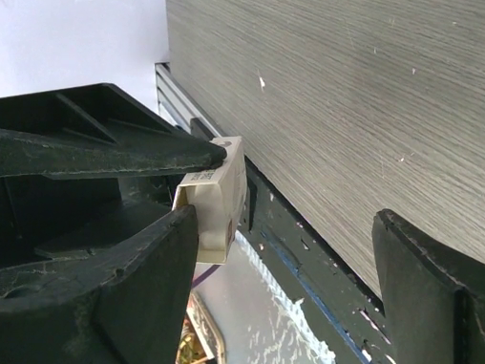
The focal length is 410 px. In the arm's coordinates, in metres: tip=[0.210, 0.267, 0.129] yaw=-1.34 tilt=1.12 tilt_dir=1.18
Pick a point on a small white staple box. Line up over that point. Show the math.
Small white staple box: at (212, 188)
Spot straight below the gripper: (284, 214)
Offset right in the image ~ -0.005 m
Offset up in the image ~ 0.014 m
Image right, in the arm's axes = (cos(yaw), sin(yaw)) = (cos(-1.34), sin(-1.34)) = (0.229, -0.973)
Image up, in the arm's axes = (-sin(yaw), cos(yaw)) = (0.973, 0.229)
Move = offset right * image right + offset up * image up = -0.005 * (0.229, -0.973) + 0.014 * (0.973, 0.229) = (0.012, 0.008) m
Goal = tip + move = (0.210, 0.267) + (0.012, 0.008) = (0.222, 0.275) m
Distance to move = sqrt(0.012**2 + 0.008**2) = 0.014 m
Lined up already (within 0.02 m)? 0.014 < 0.02, so yes
